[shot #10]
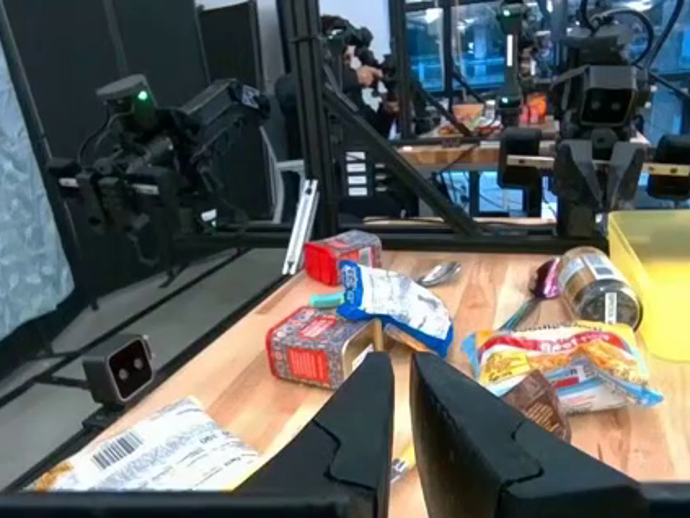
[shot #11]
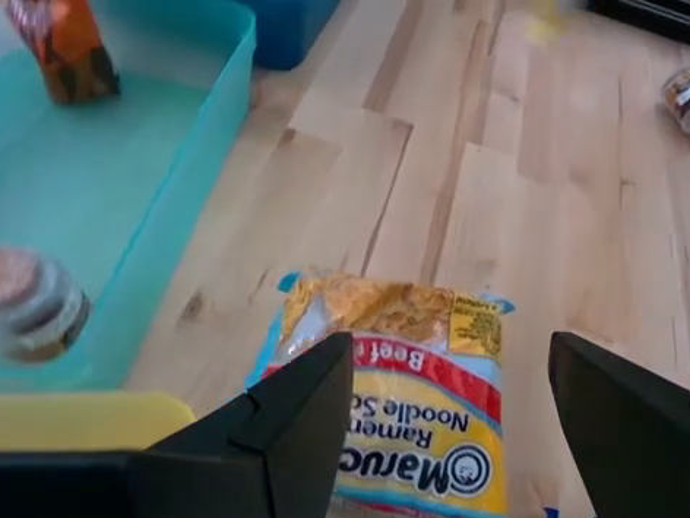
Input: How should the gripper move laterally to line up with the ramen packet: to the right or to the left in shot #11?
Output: Left.
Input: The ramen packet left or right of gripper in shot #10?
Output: Right.
